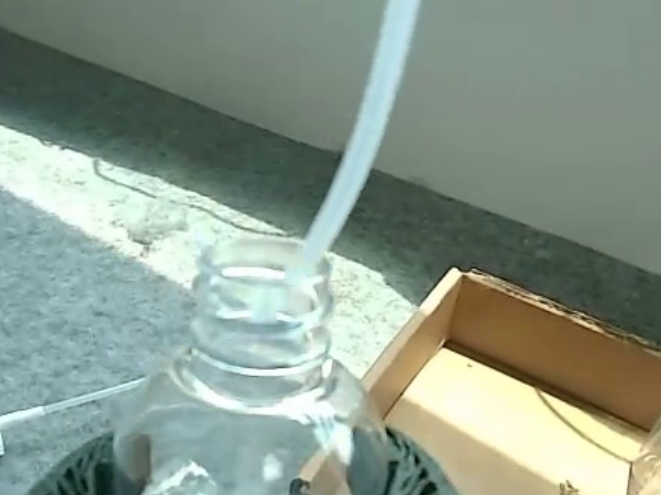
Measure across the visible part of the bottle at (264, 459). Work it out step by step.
Real span ≈ 4.4 cm
Edges: (115, 449), (388, 468)
Span in pixels = √((388 - 115)² + (468 - 449)²) = 274 px
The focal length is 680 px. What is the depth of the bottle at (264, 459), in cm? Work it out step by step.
Distance from the camera = focal length × real span / span in pixels = 680 × 4.4 / 274 = 10.9 cm
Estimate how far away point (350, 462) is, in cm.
10.4
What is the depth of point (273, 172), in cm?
45.8
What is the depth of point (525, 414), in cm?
30.1
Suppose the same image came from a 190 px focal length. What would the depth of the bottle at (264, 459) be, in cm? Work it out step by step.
Distance from the camera = focal length × real span / span in pixels = 190 × 4.4 / 274 = 3.1 cm
